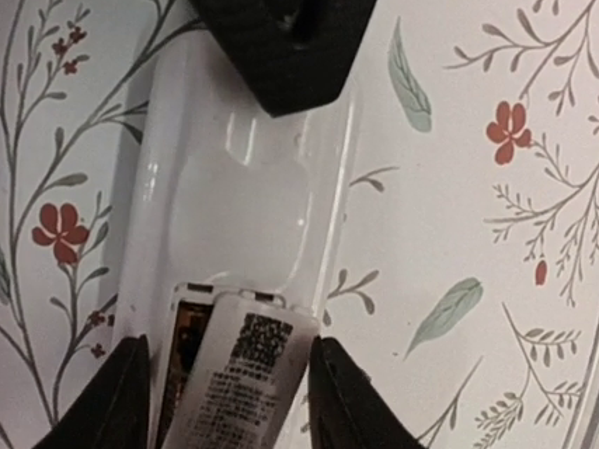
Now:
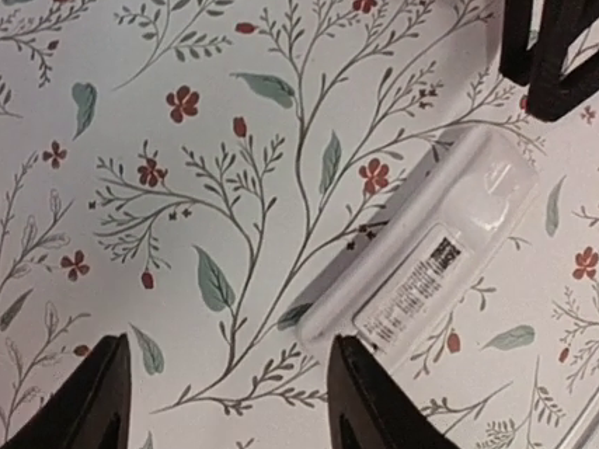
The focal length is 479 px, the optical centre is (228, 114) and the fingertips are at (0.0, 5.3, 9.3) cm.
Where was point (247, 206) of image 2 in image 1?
out of view
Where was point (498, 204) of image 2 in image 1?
[288, 174]
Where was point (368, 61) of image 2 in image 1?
out of view
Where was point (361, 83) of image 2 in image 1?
out of view
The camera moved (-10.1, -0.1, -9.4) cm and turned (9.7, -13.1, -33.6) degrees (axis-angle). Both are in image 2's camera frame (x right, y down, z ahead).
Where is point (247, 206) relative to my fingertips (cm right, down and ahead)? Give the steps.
Same point in image 1: out of view, so can't triangulate
Estimated depth ≈ 21.4 cm
Right of the camera = (x − centre x) × depth / focal length = (247 − 228) × 21.4 / 479 = 0.8 cm
Down from the camera = (y − centre y) × depth / focal length = (206 − 114) × 21.4 / 479 = 4.1 cm
From the fingertips = (right, down, depth) − fingertips = (0.8, 4.1, 21.4) − (0.0, 5.3, 9.3) = (0.8, -1.2, 12.1) cm
If I closed now, would that point be between the fingertips? no
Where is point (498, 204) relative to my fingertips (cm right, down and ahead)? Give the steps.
Same point in image 1: (288, 174)
Lens distortion: too large to triangulate
Estimated depth ≈ 18.5 cm
Right of the camera ≈ 11.8 cm
Down from the camera ≈ 3.9 cm
From the fingertips = (right, down, depth) − fingertips = (11.8, 3.9, 18.5) − (0.0, 5.3, 9.3) = (11.8, -1.4, 9.2) cm
If I closed now, would that point be between the fingertips? no
